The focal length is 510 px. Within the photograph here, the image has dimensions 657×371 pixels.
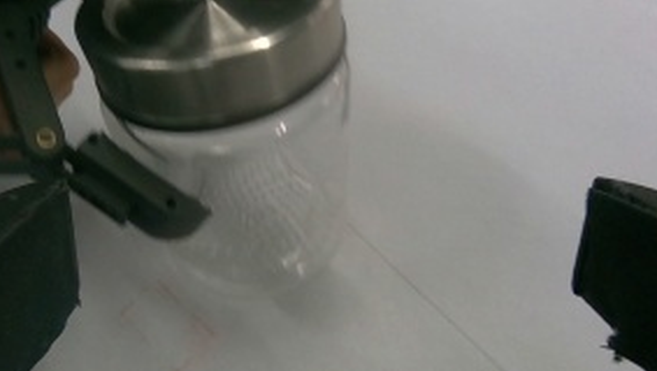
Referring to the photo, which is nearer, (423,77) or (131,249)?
(131,249)

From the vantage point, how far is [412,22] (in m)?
0.37

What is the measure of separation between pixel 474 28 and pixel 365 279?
21.1 centimetres

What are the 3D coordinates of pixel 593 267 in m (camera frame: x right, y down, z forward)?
(0.046, 0.014, 0.094)

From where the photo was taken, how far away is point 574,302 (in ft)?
0.79

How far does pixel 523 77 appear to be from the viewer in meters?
0.33

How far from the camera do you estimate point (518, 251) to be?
256 millimetres

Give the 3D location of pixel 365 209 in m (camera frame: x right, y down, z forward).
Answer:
(0.019, 0.013, 0.272)

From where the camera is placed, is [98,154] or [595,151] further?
[595,151]

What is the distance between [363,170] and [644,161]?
14.9 centimetres

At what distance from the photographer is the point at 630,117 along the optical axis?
307mm

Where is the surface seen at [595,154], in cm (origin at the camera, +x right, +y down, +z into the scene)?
(14.5, -1.8, 29.1)

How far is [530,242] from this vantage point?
258 mm

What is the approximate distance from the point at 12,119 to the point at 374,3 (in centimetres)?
30.6

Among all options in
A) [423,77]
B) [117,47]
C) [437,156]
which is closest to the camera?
[117,47]

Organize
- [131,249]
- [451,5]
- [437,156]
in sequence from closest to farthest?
[131,249] < [437,156] < [451,5]

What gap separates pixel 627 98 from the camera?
1.038ft

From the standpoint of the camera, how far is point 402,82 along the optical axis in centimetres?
33.0

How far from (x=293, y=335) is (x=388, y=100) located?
0.523ft

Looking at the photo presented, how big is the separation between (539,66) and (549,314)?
0.562 feet

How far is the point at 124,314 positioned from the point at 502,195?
20.1cm

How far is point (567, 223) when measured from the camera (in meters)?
0.26

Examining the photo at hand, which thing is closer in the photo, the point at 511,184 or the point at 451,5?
the point at 511,184
